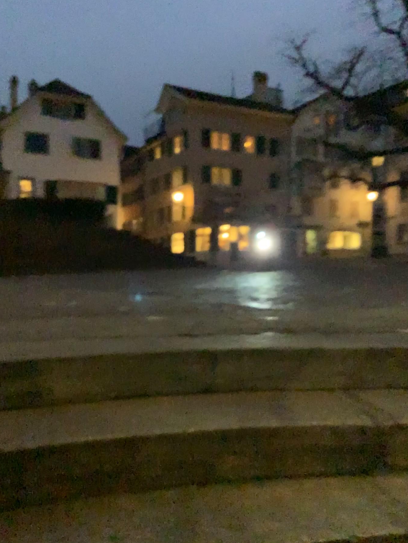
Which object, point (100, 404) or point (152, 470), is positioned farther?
point (100, 404)

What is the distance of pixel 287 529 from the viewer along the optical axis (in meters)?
1.17

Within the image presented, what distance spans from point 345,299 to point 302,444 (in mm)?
2122

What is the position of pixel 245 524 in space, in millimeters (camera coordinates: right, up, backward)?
(100, -607, -1178)

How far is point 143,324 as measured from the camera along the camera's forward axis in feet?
7.45

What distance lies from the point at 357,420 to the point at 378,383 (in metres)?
0.33

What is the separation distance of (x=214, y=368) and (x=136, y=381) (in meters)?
0.29

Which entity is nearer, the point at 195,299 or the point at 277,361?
the point at 277,361

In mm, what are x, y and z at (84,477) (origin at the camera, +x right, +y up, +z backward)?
(-315, -542, -1295)

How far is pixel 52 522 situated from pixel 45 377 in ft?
1.65

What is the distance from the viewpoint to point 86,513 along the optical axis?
1218 mm

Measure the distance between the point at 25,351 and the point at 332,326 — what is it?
1.31 metres

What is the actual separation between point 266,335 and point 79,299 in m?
2.17

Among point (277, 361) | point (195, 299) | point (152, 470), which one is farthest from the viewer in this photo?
point (195, 299)

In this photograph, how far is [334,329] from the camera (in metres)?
2.17

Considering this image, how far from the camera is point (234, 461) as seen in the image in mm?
1418

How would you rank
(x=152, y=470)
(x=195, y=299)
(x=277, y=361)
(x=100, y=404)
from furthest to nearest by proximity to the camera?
(x=195, y=299) → (x=277, y=361) → (x=100, y=404) → (x=152, y=470)

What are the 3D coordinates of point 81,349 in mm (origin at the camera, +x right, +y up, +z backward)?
(-419, -269, -1687)

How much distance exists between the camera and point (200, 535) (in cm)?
111

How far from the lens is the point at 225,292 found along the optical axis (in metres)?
4.10

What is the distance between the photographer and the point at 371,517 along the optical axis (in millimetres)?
1242

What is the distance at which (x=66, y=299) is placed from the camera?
146 inches
